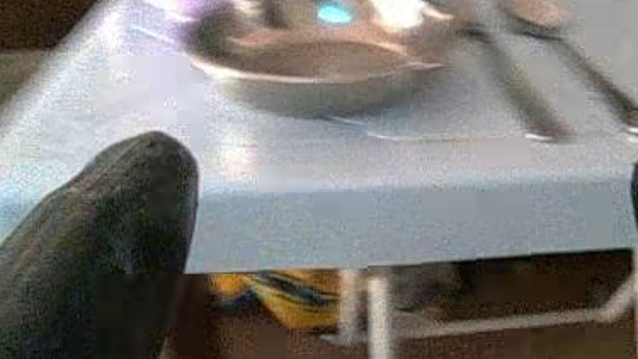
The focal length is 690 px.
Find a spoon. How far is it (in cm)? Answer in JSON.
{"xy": [528, 0], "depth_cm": 43.5}
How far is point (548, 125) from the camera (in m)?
0.310
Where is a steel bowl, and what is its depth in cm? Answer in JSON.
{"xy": [317, 51], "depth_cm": 38.3}
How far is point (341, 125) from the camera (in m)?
0.314
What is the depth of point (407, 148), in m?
0.292
